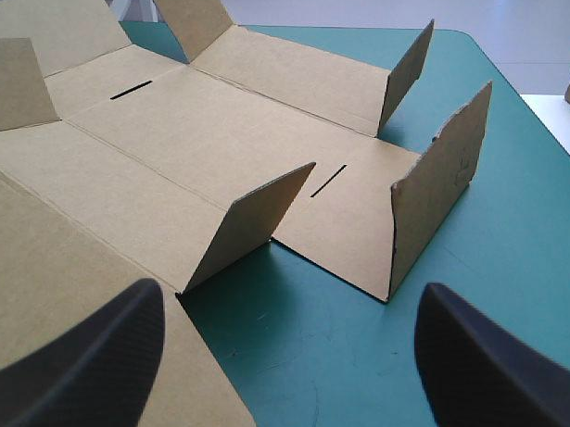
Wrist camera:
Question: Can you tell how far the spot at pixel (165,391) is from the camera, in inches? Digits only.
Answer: 10.9

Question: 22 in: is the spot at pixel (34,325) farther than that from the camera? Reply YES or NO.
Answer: NO

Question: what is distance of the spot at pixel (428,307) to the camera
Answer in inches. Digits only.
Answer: 4.4

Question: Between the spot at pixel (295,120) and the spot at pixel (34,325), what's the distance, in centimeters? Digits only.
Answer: 31.8

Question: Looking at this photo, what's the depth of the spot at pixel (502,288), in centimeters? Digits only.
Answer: 34.6

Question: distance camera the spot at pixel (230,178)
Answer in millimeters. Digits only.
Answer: 425

